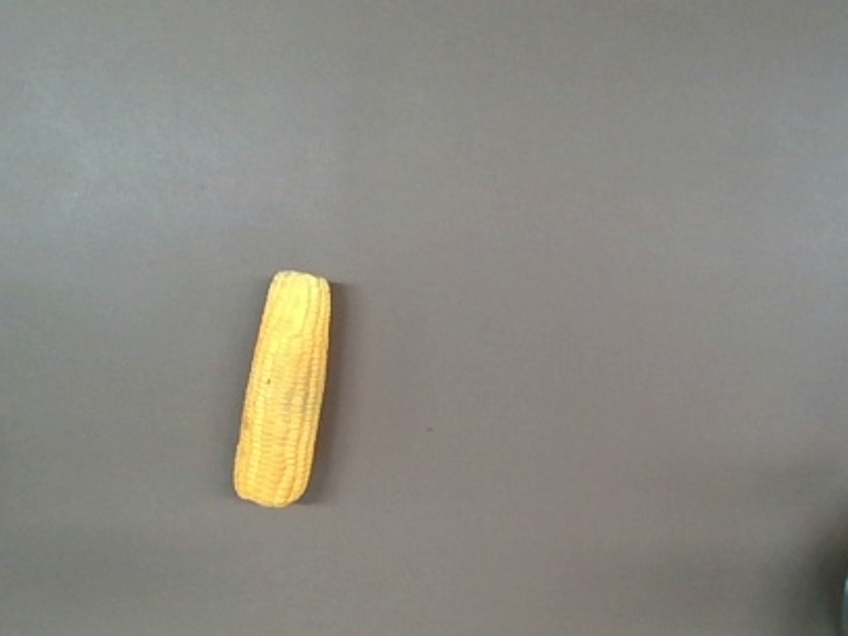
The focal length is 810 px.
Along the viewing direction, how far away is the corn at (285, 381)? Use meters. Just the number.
0.509

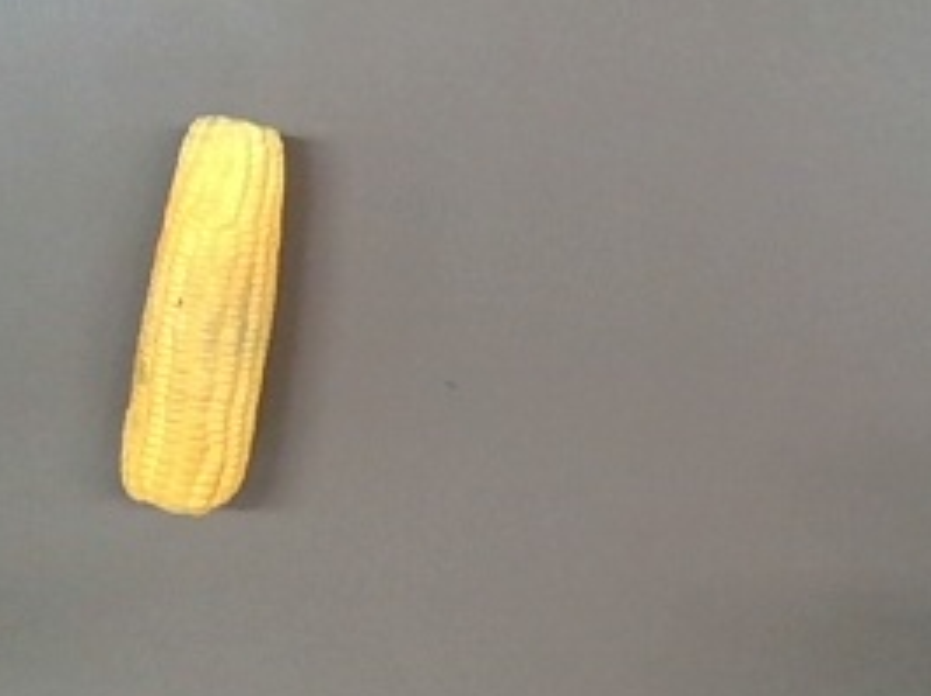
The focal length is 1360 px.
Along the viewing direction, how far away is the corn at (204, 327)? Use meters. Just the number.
0.509

